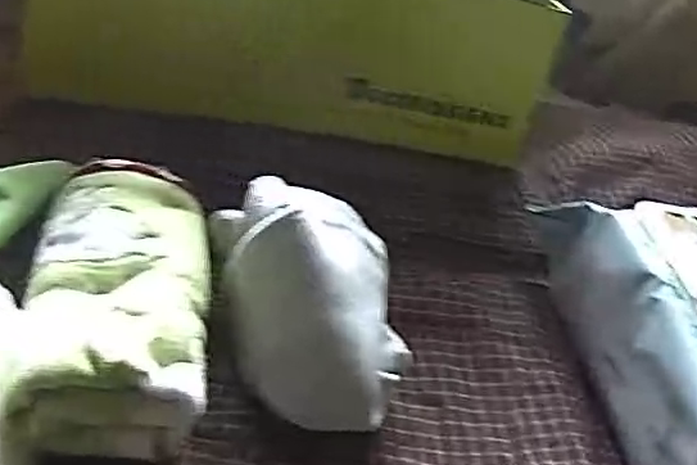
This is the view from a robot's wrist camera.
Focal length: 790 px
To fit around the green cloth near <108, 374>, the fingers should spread 5.4 cm.
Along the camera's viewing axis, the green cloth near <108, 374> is 19.8 cm out.
